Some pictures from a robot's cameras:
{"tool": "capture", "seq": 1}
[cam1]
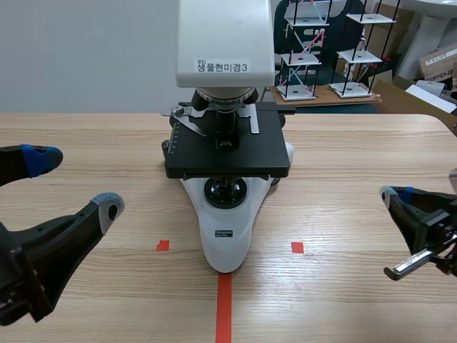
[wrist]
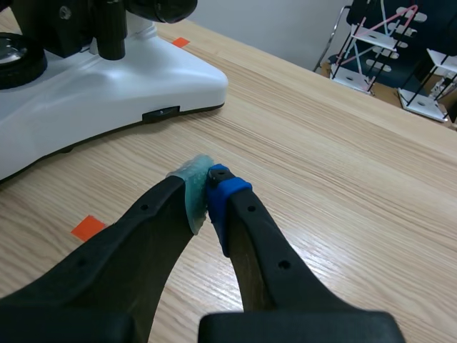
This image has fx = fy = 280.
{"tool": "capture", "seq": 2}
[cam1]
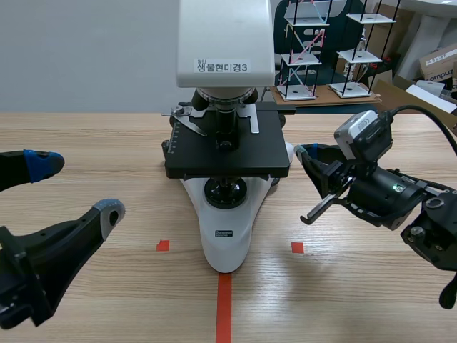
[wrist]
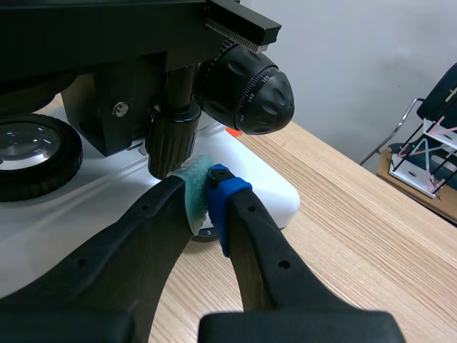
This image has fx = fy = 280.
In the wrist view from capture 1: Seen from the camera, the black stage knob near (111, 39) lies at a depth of 0.22 metres.
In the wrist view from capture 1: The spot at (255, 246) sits 0.07 metres from the camera.
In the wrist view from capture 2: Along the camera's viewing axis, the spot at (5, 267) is 0.15 metres out.
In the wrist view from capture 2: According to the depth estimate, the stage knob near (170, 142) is 0.15 metres from the camera.
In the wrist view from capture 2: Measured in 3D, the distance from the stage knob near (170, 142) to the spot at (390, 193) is 0.33 metres.
